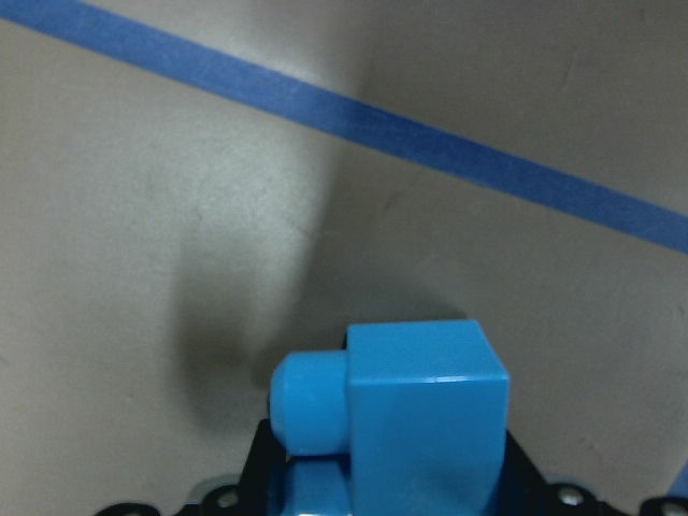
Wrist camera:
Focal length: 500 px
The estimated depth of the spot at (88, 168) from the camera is 13 cm.
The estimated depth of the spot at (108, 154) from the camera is 13 cm.
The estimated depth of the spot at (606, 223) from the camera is 14 cm.
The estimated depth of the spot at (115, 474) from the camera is 16 cm.
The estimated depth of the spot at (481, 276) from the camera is 14 cm.
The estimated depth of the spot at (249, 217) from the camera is 13 cm.
